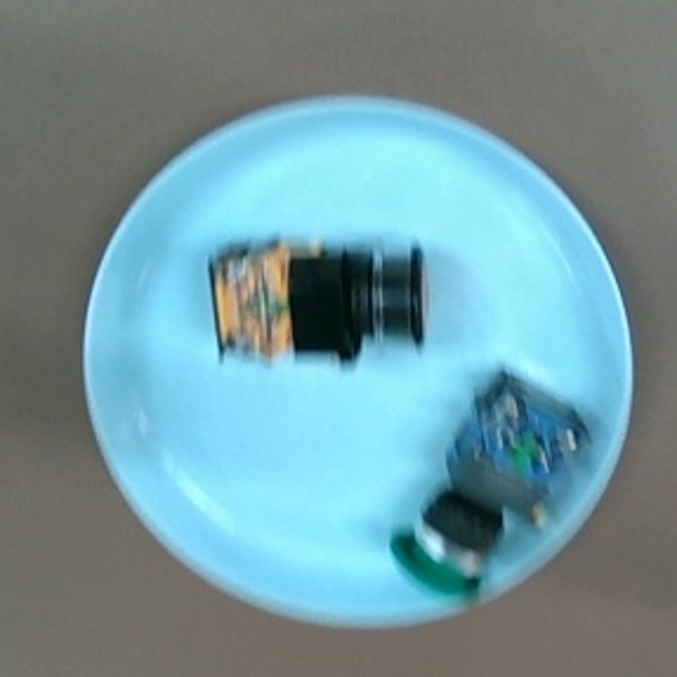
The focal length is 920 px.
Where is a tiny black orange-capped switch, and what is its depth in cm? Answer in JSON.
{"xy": [317, 303], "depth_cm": 28.7}
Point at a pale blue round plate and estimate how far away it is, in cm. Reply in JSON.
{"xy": [182, 463], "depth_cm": 34.2}
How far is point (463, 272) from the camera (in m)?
0.31
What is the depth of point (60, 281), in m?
0.32
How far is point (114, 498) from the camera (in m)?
0.35
